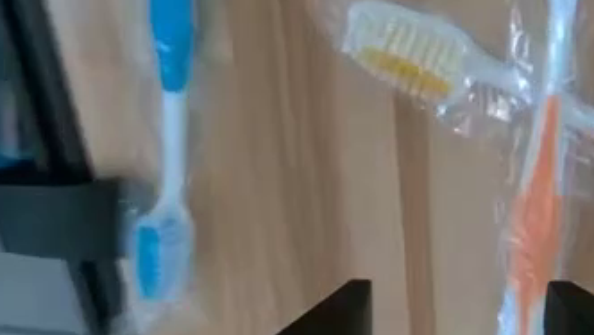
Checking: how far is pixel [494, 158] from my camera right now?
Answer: 14 centimetres.
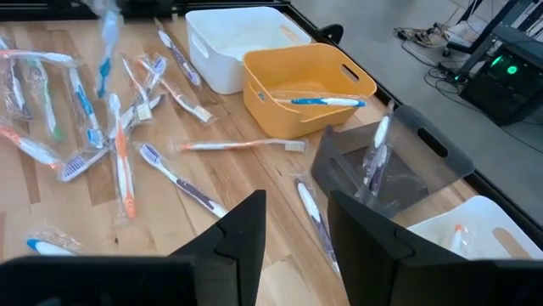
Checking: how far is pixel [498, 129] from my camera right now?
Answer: 240 centimetres.
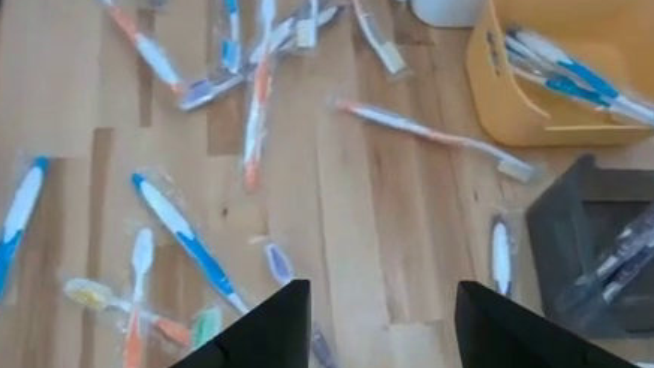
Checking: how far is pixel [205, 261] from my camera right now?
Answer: 36 centimetres.
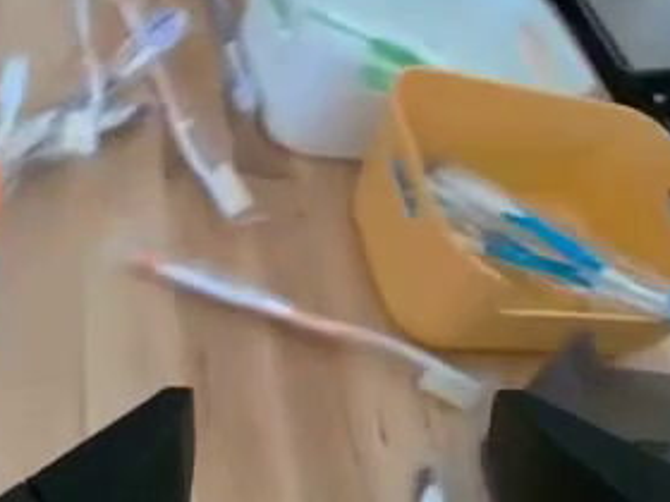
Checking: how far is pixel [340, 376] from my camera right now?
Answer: 37 centimetres.
